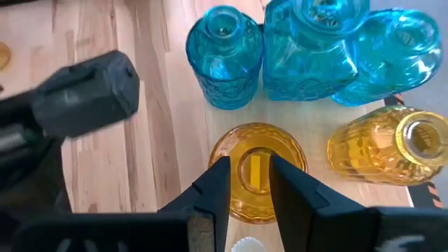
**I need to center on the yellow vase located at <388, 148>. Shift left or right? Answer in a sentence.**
Relative to the end effector, the yellow vase located at <388, 148> falls on the right.

